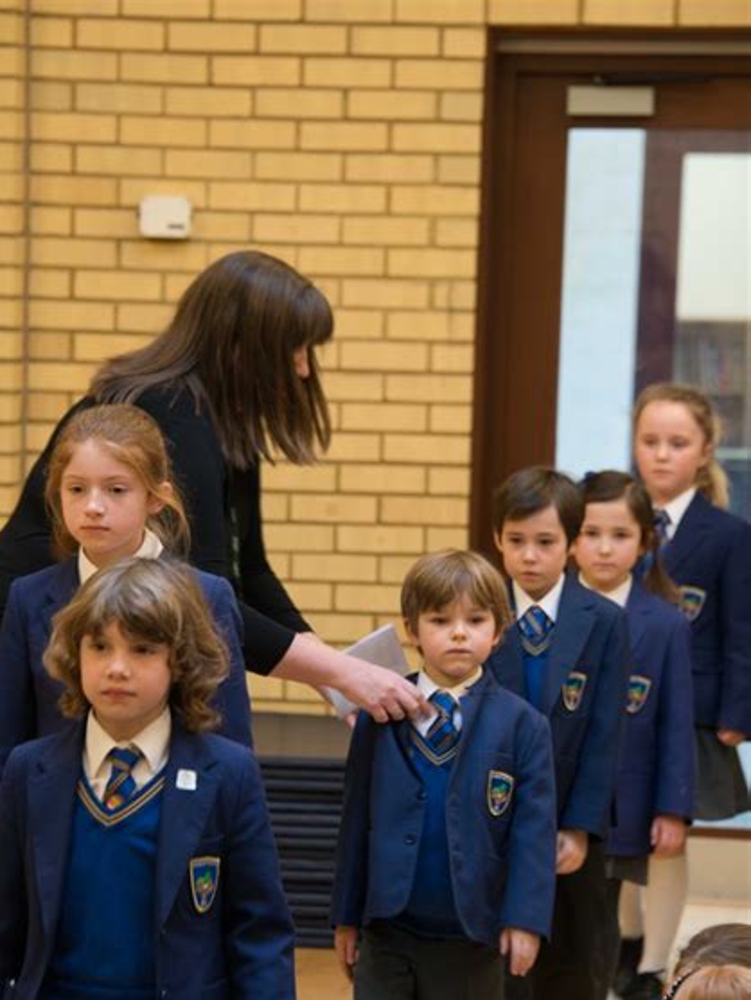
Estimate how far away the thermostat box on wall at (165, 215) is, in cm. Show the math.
Endpoints: (137, 217), (192, 217)
Actual span ≈ 18.3 cm
Span in the image = 192 - 137 = 55 px
Focal length ≈ 3250 px
Depth = focal length × actual span / span in the image = 3250 × 18.3 / 55 = 1081.4 cm
